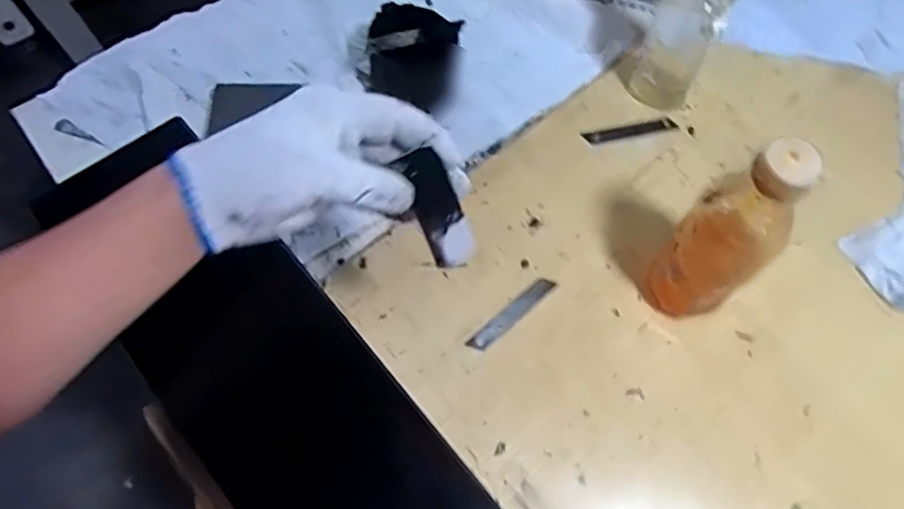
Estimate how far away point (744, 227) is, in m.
0.45
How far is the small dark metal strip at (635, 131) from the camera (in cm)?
64.3
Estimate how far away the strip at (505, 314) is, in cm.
56.3
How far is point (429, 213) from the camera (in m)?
0.34
